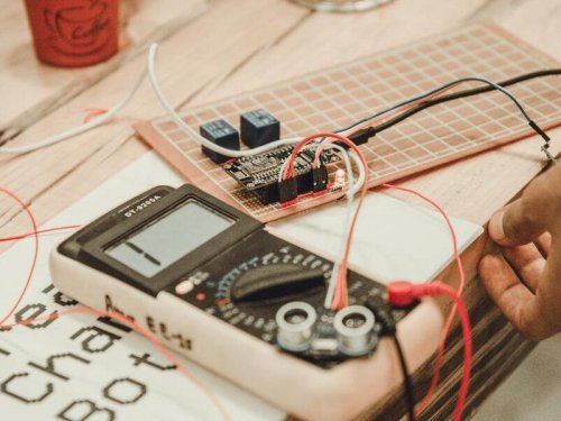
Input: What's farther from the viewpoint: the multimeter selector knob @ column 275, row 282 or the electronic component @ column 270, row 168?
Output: The electronic component
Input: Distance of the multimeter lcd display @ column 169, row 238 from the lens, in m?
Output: Roughly 0.538 m
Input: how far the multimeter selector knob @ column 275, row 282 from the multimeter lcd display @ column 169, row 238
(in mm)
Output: Roughly 64 mm
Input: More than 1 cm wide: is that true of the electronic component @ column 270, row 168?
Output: Yes
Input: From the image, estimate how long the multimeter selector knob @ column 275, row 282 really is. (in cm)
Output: Roughly 4.1 cm
